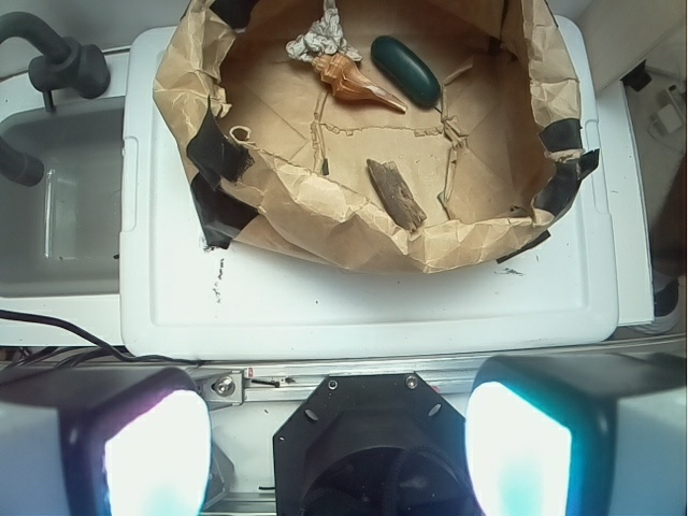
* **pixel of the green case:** (405, 70)
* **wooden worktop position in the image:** No wooden worktop in view.
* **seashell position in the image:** (349, 76)
